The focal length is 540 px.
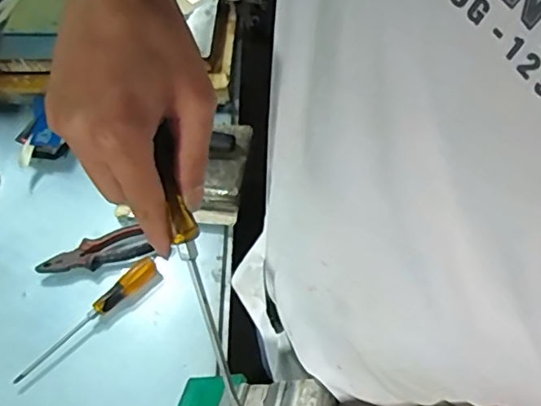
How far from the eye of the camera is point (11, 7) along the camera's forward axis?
3.401 feet

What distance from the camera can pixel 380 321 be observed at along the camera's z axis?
0.301 m

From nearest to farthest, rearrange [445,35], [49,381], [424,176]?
[445,35]
[424,176]
[49,381]

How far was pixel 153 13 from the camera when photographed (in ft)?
0.915

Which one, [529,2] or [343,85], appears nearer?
[529,2]

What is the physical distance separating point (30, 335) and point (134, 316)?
0.480 feet

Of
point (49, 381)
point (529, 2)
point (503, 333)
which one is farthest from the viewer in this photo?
point (49, 381)

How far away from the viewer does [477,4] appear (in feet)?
0.587

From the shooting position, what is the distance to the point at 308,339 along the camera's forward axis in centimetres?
37.4

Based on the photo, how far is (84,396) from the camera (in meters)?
0.715

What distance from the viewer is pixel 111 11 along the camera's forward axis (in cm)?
27.5

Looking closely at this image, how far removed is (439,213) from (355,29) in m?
0.087

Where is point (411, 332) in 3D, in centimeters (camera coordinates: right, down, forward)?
(7.6, 7.0, 29.2)

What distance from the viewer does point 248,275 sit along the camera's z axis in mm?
529

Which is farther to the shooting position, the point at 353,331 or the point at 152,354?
the point at 152,354

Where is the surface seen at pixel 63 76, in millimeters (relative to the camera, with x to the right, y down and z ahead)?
(-108, -65, 285)

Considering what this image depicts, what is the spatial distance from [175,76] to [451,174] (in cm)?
14.5

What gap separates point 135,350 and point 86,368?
7.0 centimetres

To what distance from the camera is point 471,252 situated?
24.0 cm

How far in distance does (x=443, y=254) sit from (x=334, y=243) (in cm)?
6.5

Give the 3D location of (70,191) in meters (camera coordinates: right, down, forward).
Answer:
(-0.333, -0.018, 0.906)

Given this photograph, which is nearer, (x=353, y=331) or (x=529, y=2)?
(x=529, y=2)

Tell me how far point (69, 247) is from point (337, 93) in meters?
0.678
